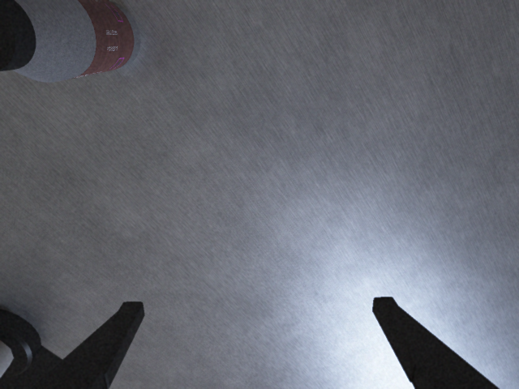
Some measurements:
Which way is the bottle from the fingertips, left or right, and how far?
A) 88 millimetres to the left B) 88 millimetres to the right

A

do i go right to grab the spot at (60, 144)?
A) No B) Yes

A

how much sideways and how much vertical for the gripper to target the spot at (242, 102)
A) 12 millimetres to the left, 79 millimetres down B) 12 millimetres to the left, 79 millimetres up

B

